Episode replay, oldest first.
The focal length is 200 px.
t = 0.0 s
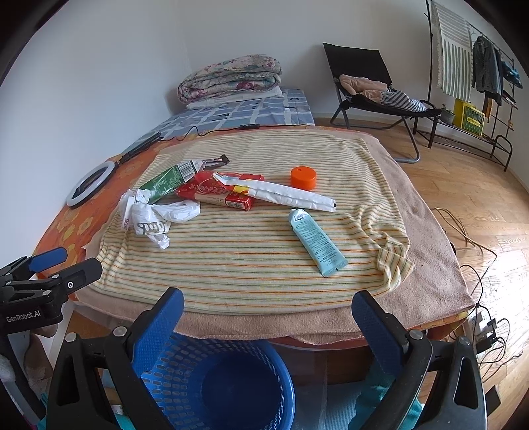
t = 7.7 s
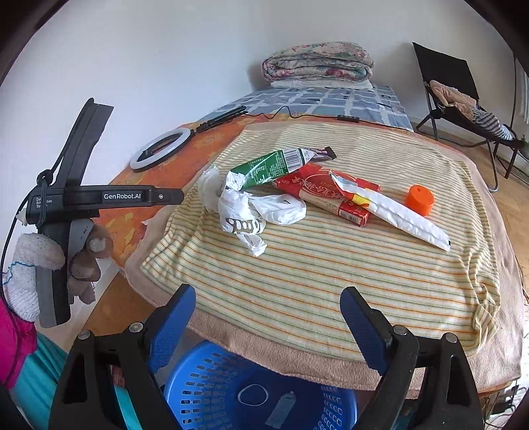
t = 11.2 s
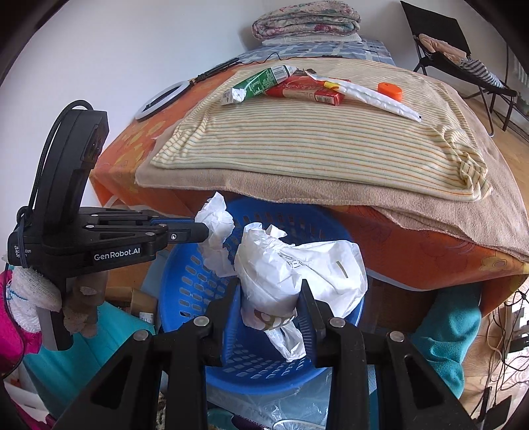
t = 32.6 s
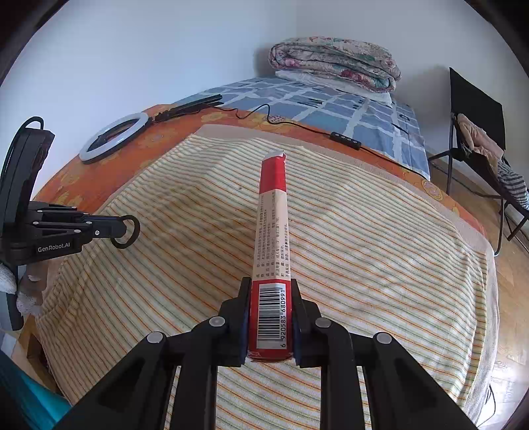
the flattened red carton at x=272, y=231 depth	11.3 cm
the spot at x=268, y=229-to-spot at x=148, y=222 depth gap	10.5 cm
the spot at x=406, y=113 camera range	77.3 cm
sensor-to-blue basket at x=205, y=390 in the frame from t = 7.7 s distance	26.1 cm
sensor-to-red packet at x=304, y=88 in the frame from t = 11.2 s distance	27.3 cm
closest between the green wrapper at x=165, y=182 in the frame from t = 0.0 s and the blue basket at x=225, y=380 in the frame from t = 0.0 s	the green wrapper
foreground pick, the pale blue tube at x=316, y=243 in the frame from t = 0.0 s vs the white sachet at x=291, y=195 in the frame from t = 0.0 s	the pale blue tube
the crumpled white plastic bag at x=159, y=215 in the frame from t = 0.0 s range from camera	27.3 cm
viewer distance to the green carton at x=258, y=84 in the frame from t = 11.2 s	28.3 cm
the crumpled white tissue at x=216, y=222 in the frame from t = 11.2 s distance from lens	19.4 cm
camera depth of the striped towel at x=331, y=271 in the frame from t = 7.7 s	21.5 cm
